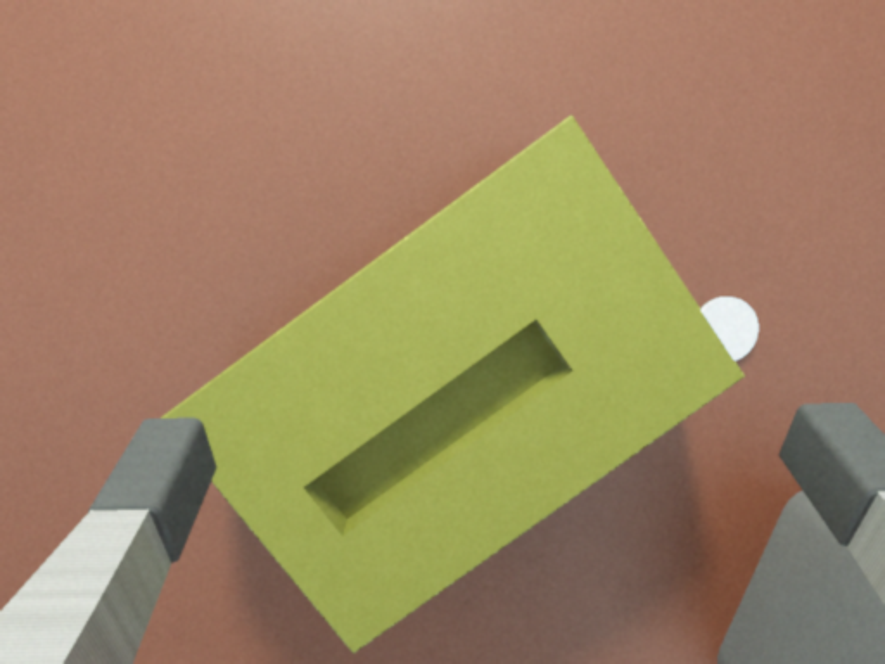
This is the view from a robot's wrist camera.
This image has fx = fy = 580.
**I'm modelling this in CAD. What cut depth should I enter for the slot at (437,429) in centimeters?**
0.9

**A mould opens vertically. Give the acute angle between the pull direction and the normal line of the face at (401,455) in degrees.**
0

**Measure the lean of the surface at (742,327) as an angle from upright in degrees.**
90

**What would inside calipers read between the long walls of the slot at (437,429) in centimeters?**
1.5

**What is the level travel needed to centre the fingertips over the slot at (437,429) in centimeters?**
1.2

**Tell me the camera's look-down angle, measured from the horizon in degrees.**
83

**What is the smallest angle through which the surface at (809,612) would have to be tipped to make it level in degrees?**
90

